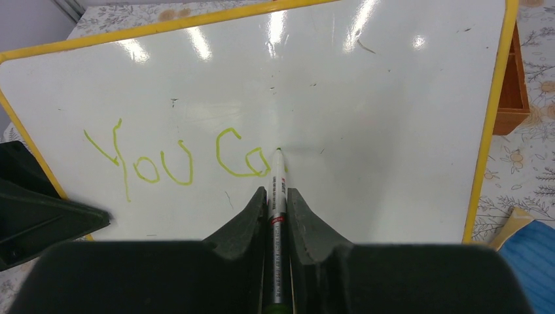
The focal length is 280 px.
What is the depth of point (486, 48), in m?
0.161
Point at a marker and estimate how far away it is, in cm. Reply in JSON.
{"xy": [276, 276], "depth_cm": 9.3}
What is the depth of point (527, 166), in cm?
33.2
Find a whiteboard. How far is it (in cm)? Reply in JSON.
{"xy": [345, 81], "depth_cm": 17.8}
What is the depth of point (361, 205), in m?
0.218
